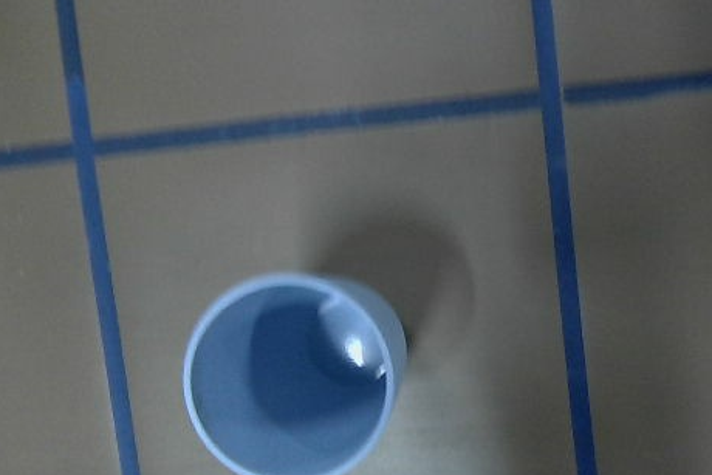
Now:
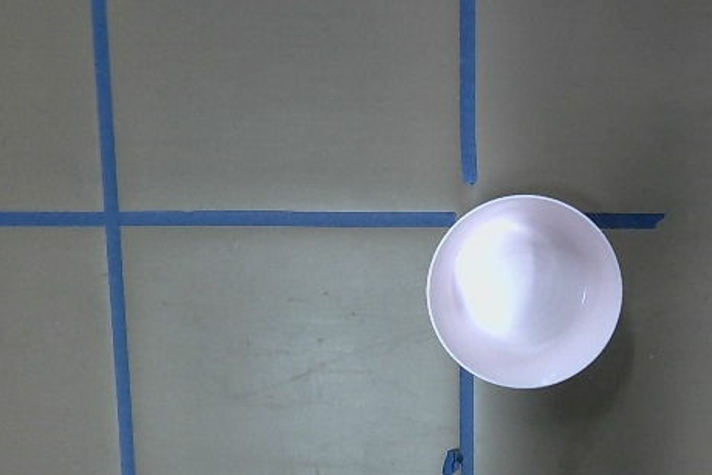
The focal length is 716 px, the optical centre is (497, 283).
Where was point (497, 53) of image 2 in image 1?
[613, 362]
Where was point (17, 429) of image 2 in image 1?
out of view
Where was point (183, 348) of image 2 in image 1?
out of view
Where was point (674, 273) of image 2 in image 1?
out of view
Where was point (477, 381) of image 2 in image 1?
out of view
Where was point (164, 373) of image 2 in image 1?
out of view
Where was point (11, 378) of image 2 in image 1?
out of view
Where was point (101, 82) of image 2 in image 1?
[124, 444]
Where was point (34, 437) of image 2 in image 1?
out of view
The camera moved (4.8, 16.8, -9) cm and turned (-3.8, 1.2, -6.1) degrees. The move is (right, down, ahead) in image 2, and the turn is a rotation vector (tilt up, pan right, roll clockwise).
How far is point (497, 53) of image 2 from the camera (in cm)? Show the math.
Same point in image 1: (613, 362)
Lens distortion: small
With the camera's turn undone = (613, 362) rotated by (3.8, -1.2, 6.1) degrees = (591, 325)
Shift in y = 325 - 53 = 272 px
Pixels from centre = 325 - 283 = 42 px
Depth = (focal length · move down - pixels from centre · move ahead) / shift = (716 · 16.8 - 42 · (-9)) / 272 = (12028.8 - (-378)) / 272 = 12406.8 / 272 = 45.6 cm
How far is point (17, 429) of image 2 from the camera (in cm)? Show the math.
Same point in image 1: out of view, so can't triangulate
Depth by eye ≈ 49.9 cm
